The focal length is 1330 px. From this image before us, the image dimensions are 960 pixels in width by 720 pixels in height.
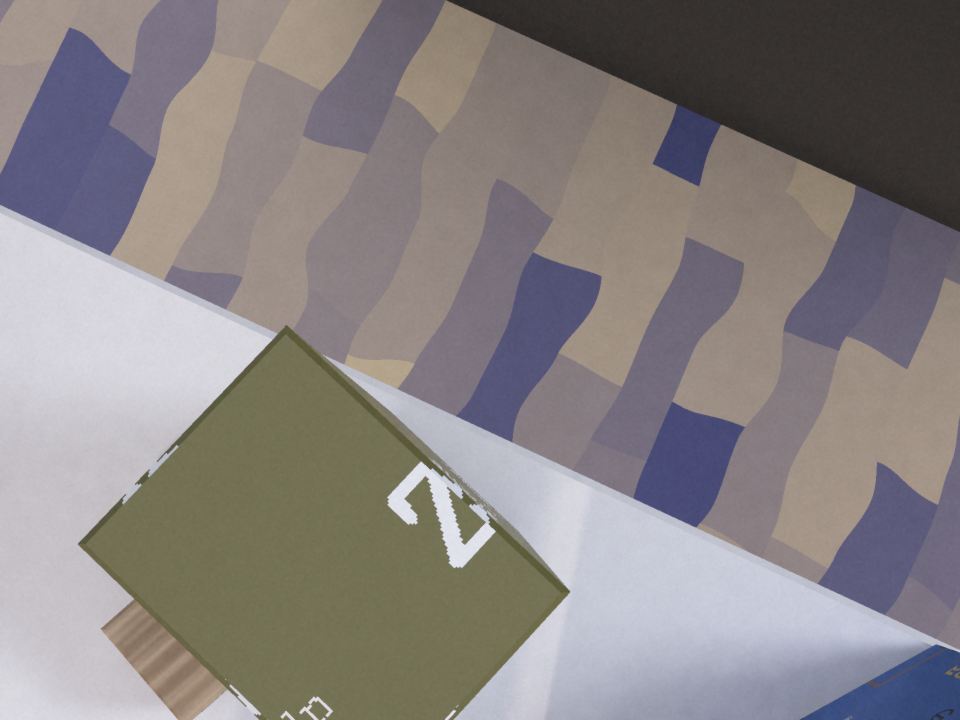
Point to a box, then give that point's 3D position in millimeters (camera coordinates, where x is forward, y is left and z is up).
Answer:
(323, 553), at (146, 17, -21)

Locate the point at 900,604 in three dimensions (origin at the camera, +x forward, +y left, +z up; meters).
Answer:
(1.071, -0.340, -0.198)

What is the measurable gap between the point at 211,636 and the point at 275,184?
983 mm

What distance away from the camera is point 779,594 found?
1.088 ft

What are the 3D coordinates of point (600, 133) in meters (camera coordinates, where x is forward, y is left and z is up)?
(1.107, -0.101, 0.189)

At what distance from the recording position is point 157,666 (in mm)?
301

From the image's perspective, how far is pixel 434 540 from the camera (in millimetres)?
147

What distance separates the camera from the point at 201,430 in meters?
0.148

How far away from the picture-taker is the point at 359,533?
0.147m

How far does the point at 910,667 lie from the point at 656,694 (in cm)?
6.2

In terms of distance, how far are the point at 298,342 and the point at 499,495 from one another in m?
0.190

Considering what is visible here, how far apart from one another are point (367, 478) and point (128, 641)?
176 mm

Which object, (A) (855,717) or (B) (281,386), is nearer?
(B) (281,386)

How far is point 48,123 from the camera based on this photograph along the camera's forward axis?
3.631 ft

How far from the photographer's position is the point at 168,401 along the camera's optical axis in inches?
13.22

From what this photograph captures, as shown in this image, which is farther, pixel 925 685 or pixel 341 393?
pixel 925 685

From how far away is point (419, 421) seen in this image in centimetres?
33.5

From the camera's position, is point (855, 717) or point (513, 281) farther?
point (513, 281)
